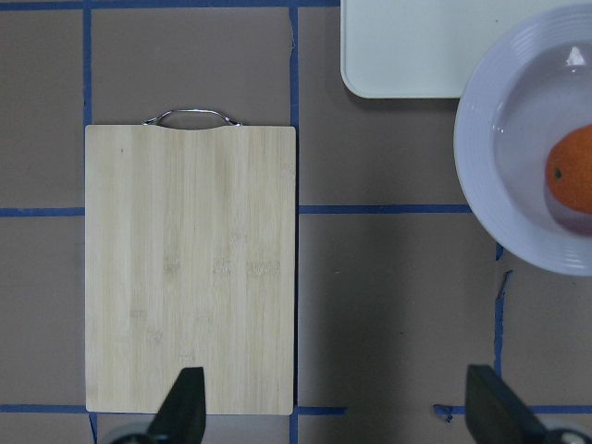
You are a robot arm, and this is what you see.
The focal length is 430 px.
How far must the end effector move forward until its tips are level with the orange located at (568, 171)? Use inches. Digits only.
8
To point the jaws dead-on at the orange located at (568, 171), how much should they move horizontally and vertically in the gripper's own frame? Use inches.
right by 8, up by 3
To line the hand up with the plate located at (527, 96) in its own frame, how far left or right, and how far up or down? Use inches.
right by 7, up by 6
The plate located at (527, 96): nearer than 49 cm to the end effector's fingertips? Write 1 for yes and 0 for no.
1
